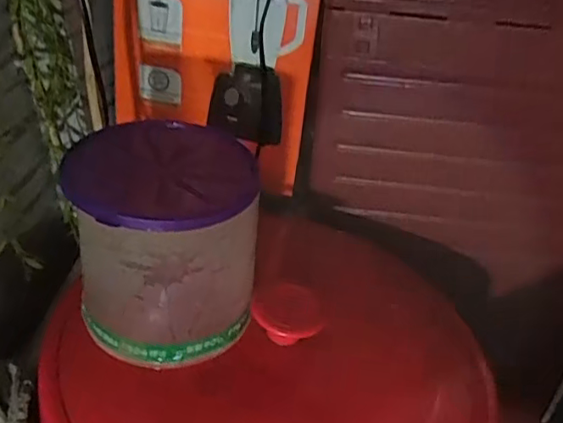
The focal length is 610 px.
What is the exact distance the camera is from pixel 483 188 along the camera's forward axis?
0.689 metres

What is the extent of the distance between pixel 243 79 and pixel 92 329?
0.333 m

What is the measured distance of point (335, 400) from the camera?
46.7cm

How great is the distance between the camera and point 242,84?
0.690 m

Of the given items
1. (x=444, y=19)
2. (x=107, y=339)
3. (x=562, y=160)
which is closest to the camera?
(x=107, y=339)

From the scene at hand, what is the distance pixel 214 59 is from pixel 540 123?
1.164 ft

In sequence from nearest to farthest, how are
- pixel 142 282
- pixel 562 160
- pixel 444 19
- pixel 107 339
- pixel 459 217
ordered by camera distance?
pixel 142 282
pixel 107 339
pixel 444 19
pixel 562 160
pixel 459 217

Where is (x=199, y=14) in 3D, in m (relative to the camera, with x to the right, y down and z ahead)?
(-0.086, -0.208, 0.649)

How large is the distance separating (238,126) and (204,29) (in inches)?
4.58

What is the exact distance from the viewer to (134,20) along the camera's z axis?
0.675 m

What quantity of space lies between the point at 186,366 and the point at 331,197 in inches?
12.35

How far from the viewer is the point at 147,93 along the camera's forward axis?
713 millimetres

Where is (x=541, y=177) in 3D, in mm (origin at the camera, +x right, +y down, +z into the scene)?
(283, -36, 666)

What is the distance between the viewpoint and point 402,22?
1.979 ft

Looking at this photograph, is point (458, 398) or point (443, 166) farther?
point (443, 166)

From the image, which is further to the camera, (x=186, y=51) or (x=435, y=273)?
(x=435, y=273)

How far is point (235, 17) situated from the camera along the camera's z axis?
2.202 feet

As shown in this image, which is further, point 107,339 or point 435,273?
point 435,273

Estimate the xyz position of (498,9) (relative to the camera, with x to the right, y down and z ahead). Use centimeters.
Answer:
(19.7, -18.3, 55.6)

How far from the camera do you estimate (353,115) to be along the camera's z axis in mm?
654

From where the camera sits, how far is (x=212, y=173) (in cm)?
46.2

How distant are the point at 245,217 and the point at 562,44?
14.24 inches

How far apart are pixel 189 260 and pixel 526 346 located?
60.5cm
